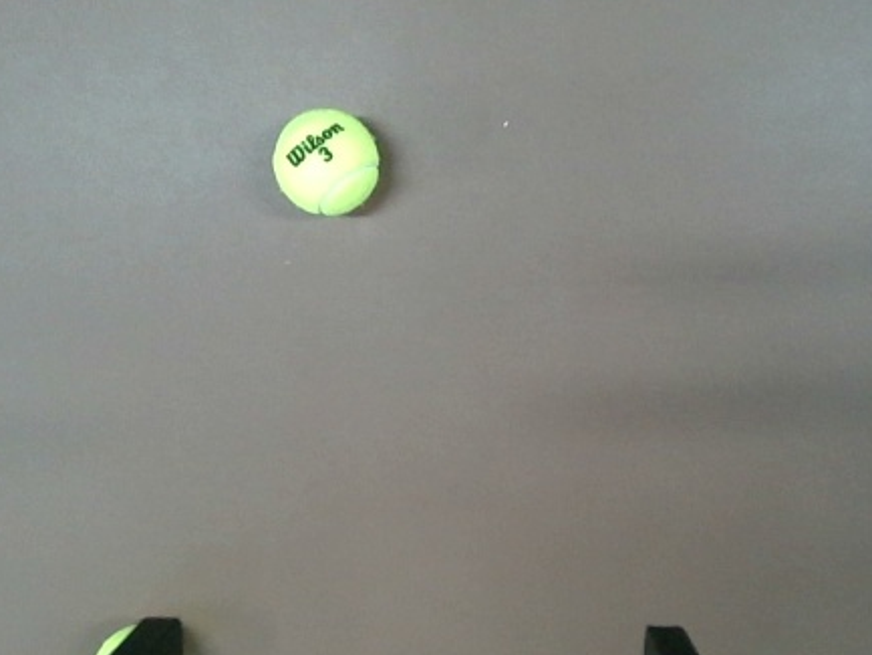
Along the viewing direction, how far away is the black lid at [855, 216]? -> can't see any black lid
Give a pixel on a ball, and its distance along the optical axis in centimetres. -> [325, 162], 48.9 cm
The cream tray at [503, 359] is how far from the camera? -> can't see any cream tray
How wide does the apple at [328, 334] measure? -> no apple in view
